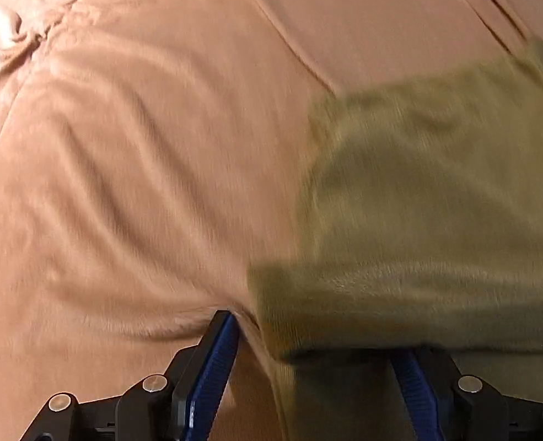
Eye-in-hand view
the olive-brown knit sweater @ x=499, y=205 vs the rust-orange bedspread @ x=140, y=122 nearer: The olive-brown knit sweater.
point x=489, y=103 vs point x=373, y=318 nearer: Point x=373, y=318.
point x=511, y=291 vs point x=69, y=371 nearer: Point x=511, y=291.
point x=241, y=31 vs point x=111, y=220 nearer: Point x=111, y=220.
